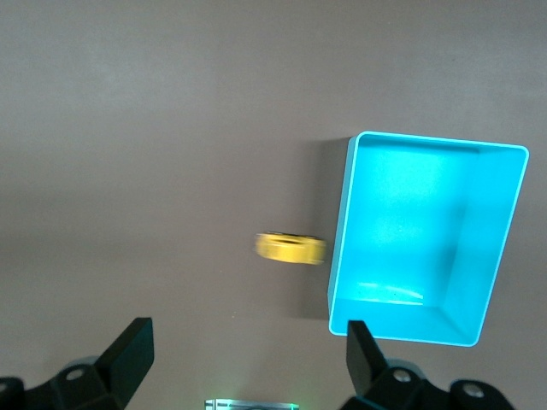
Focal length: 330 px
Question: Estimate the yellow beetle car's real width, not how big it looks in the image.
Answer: Around 4.8 centimetres across.

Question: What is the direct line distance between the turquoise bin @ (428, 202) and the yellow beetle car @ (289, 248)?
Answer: Somewhere around 25.5 centimetres.

